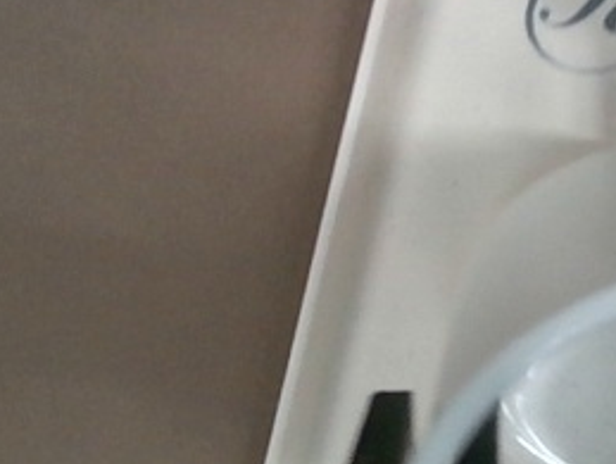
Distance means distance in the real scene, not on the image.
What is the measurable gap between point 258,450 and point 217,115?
79 mm

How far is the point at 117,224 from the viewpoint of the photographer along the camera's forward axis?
0.706 ft

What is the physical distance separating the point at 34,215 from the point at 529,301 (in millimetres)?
127

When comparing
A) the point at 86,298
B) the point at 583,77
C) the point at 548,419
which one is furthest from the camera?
the point at 86,298

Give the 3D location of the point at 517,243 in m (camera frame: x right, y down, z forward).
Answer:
(0.039, 0.002, 0.168)

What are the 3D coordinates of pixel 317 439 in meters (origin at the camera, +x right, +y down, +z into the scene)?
(0.003, 0.046, 0.218)

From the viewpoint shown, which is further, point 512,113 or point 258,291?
point 258,291

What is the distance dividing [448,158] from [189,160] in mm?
57

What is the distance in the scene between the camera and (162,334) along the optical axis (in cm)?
22.1

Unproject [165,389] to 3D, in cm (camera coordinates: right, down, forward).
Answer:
(-3.1, 3.5, 22.6)

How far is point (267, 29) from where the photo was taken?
0.194m

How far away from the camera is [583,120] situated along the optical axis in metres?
0.180

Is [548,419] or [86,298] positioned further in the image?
[86,298]

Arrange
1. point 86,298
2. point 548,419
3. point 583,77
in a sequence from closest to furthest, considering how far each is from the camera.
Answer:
point 583,77, point 548,419, point 86,298

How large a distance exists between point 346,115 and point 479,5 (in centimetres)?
3.7

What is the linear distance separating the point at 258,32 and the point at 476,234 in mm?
62

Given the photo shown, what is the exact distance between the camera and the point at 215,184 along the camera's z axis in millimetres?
207

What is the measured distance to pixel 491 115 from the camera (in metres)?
0.184

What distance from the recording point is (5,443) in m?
0.239

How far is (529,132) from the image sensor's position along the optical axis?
18.4cm

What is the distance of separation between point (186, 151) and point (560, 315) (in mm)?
110

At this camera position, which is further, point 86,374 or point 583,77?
point 86,374

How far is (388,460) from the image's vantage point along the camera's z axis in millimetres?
145
